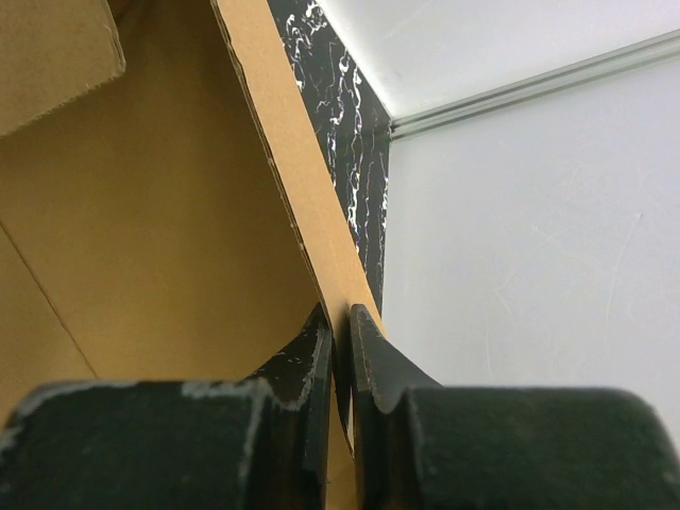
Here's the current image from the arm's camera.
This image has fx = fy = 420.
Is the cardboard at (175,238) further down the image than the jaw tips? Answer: No.
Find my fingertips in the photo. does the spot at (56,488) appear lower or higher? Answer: Lower.
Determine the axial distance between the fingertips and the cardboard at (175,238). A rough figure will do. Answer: 46 mm.
